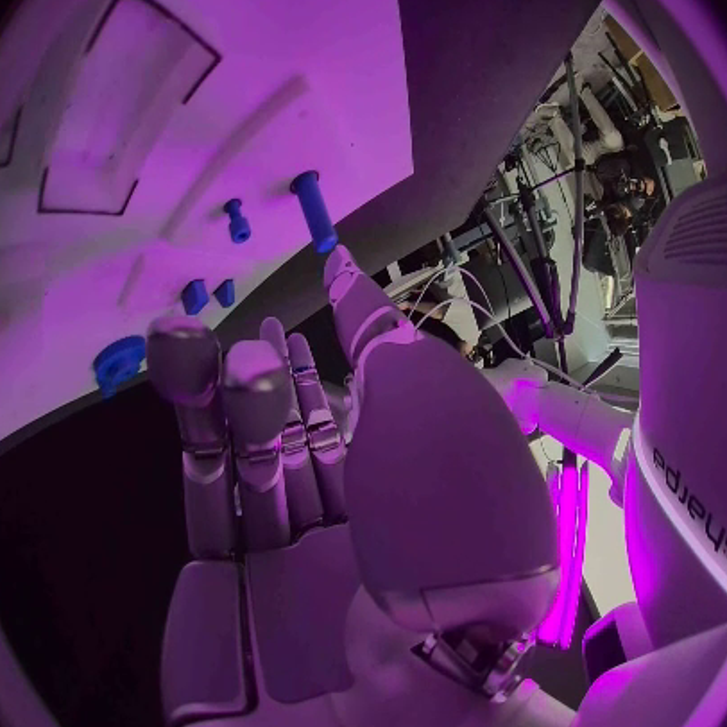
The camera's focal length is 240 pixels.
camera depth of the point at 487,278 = 129cm
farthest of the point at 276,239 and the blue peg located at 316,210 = The point at 276,239
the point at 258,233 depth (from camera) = 18cm
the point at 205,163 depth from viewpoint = 9cm
